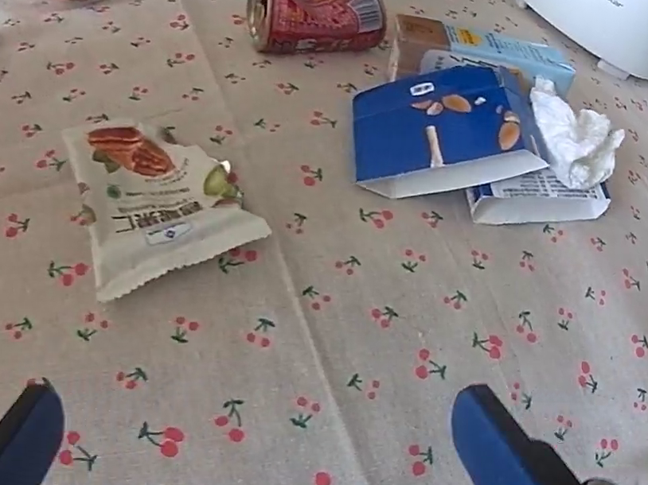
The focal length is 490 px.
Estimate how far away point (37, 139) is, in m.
0.25
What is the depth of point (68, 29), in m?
0.30
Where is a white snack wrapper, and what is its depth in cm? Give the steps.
Pixel: (150, 210)
Endpoints: (85, 216), (234, 182)
Span in the image = √((234 - 85)² + (216 - 182)²) = 153 px
Physical span ≈ 7.2 cm
Depth = focal length × physical span / span in the image = 490 × 7.2 / 153 = 23.1 cm
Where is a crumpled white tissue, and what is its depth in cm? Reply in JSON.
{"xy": [580, 138], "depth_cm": 21.4}
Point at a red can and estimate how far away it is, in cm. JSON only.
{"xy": [318, 16], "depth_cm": 28.7}
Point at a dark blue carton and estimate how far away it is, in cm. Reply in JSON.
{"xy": [445, 129], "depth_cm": 23.5}
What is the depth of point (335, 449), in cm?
18.5
